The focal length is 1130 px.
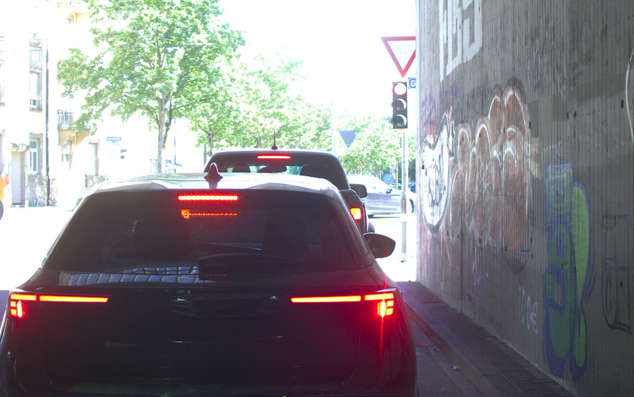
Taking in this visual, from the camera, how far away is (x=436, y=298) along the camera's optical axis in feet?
45.3

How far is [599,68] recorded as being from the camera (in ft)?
22.5

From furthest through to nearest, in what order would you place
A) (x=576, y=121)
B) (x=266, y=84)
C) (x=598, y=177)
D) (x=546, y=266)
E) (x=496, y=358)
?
(x=266, y=84) > (x=496, y=358) > (x=546, y=266) > (x=576, y=121) > (x=598, y=177)

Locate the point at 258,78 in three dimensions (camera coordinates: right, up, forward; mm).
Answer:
(-3372, 6809, 67103)

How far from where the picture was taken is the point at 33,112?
190ft

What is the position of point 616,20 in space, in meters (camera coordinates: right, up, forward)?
(1.76, 1.00, 6.59)

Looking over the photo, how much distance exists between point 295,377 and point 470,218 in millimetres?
7870

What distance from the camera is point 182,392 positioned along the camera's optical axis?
430cm

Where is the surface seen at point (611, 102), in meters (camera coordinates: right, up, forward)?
(1.75, 0.54, 6.68)

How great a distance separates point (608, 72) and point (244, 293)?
10.8 ft

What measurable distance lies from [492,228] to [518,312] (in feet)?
4.60

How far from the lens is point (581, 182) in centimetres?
729

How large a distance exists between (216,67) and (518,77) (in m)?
47.9

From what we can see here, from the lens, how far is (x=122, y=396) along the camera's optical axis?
432 centimetres

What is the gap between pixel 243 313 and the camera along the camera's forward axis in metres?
4.29

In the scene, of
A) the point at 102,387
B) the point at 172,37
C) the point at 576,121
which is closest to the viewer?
the point at 102,387

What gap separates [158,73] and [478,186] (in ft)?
147

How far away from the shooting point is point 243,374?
14.2 feet

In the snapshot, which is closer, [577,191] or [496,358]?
[577,191]

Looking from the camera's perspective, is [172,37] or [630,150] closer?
[630,150]

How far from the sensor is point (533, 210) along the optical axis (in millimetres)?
8824

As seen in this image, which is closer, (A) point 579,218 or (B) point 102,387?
(B) point 102,387

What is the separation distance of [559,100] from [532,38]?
1026 millimetres
